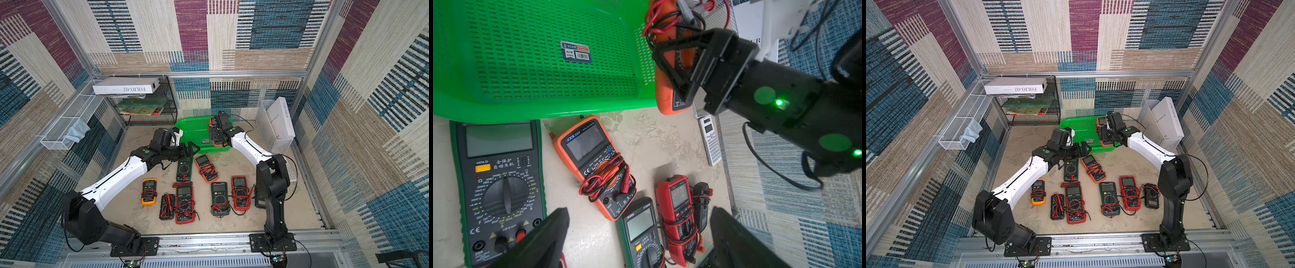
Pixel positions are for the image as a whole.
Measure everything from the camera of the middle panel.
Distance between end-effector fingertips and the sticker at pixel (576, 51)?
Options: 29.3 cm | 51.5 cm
29.3 cm
